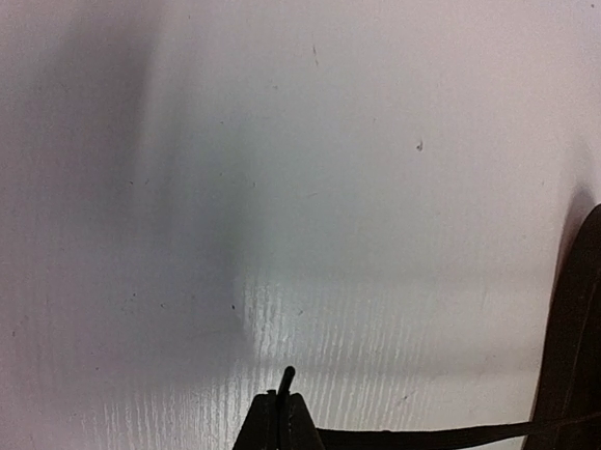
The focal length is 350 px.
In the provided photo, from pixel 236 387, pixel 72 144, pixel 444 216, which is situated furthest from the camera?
pixel 444 216

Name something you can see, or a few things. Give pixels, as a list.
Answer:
- lace (426, 438)

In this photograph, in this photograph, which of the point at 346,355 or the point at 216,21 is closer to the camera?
the point at 216,21

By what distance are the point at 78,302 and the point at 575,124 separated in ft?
1.078

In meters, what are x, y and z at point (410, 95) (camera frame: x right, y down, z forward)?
(0.051, -0.059, 0.150)

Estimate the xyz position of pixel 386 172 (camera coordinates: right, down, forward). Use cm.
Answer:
(3.6, -2.2, 14.5)

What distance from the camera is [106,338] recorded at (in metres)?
0.107

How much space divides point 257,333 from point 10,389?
0.102 m

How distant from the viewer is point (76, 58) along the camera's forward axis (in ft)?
0.331

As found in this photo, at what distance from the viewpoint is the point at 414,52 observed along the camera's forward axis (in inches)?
5.99

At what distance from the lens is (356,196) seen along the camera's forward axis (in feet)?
0.459

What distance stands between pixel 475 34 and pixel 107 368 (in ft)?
0.805

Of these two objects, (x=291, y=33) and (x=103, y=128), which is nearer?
(x=103, y=128)

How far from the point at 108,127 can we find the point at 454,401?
207 mm

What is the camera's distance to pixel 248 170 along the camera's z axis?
12.5 cm

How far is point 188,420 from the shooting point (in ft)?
0.383

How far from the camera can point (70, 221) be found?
0.336ft

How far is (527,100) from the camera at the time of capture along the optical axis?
7.31 inches
